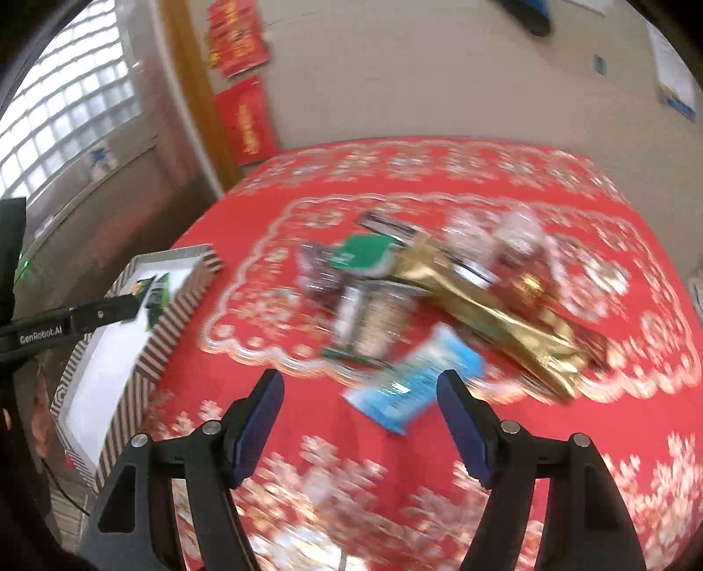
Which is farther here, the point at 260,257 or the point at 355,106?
the point at 355,106

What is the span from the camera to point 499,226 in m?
0.236

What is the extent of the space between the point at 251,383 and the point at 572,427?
10.02 inches

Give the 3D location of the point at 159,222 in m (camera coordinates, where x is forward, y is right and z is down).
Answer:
(0.551, -0.526, -0.212)

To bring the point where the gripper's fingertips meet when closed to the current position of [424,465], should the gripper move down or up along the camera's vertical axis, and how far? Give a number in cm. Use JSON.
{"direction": "down", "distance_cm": 6.7}

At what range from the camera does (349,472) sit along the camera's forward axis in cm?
15.1

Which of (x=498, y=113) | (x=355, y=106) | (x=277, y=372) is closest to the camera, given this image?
(x=277, y=372)

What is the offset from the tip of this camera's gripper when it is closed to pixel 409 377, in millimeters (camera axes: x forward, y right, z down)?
(40, 32, 12)

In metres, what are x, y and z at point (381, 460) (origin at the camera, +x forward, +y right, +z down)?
(0.154, 0.015, 0.102)

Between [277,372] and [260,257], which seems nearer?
[277,372]

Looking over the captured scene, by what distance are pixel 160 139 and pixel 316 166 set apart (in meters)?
0.466

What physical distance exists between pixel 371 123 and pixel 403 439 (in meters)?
0.659

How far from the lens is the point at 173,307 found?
0.806ft

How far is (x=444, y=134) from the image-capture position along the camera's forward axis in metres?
0.528

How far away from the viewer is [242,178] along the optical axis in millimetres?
755

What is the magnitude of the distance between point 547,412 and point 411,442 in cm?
10.1

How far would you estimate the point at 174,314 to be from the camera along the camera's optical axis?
24.7 centimetres

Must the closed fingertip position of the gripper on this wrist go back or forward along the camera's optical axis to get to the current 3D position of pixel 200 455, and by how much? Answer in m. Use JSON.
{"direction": "back", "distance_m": 0.070}

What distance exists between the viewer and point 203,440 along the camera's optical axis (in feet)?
0.216

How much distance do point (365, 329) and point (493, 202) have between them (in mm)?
268

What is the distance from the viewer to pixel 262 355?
0.734 ft

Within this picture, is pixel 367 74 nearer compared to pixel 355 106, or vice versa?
pixel 367 74

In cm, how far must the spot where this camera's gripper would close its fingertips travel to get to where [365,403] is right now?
5.4

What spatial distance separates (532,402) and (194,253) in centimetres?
40.4

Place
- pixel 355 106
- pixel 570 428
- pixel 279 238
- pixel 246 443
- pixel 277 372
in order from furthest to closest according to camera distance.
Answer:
pixel 355 106
pixel 279 238
pixel 570 428
pixel 277 372
pixel 246 443

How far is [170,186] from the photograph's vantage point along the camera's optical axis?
557 mm

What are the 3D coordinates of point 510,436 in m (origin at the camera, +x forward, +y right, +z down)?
(0.067, 0.047, 0.042)
